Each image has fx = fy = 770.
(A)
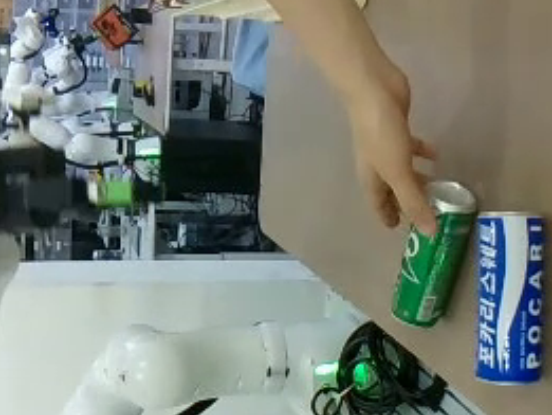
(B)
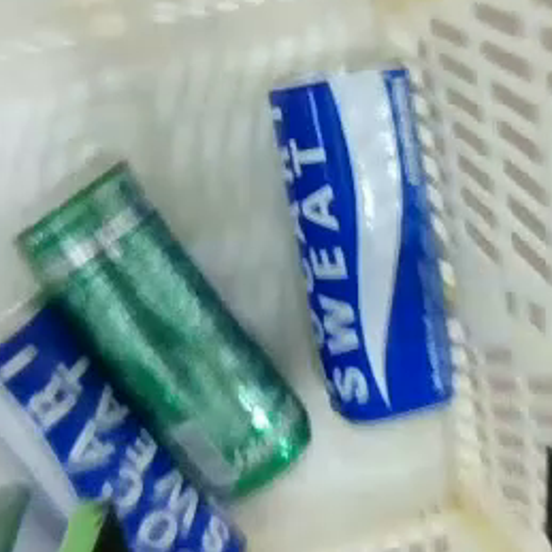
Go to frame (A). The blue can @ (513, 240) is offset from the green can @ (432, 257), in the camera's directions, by 4 cm to the right, 1 cm up and 12 cm back.
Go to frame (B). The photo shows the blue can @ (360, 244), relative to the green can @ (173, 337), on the right.
